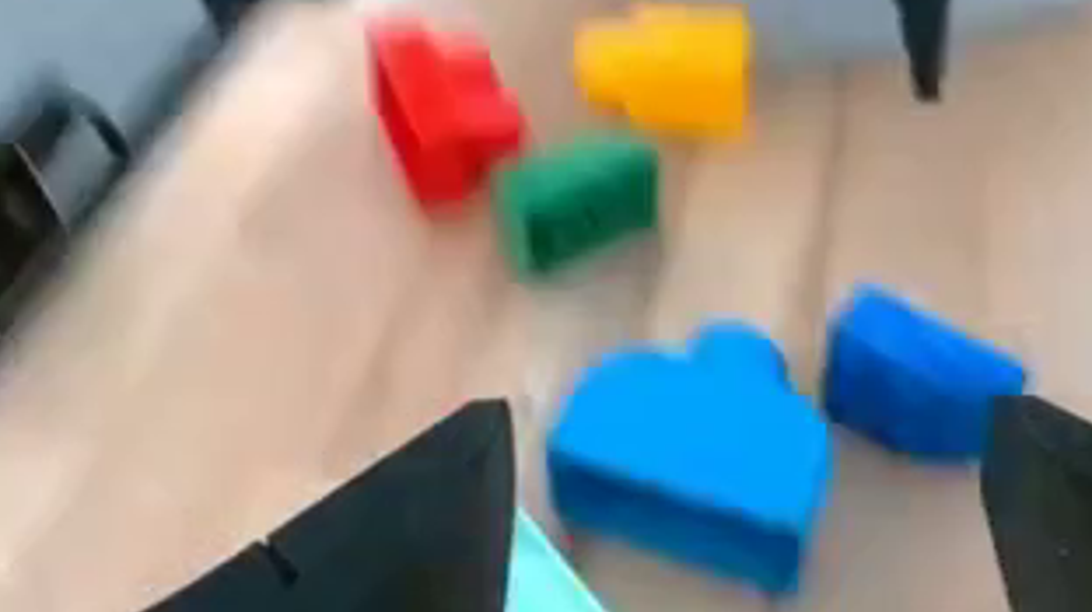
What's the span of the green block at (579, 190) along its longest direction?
It comes to about 50 millimeters.
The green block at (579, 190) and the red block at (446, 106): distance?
Estimated: 55 millimeters.
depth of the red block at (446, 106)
About 355 millimeters.
